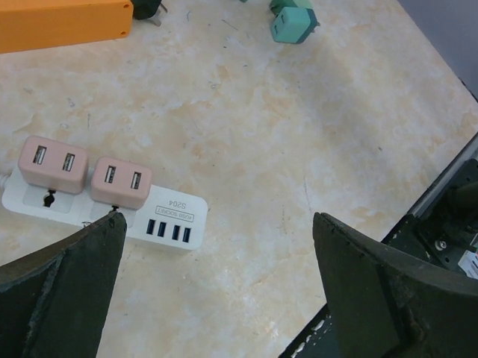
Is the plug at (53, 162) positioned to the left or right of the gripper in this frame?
left

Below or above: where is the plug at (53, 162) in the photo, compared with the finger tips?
above

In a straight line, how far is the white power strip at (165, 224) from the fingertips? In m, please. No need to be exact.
0.13 m

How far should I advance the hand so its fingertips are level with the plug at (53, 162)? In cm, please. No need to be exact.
6 cm

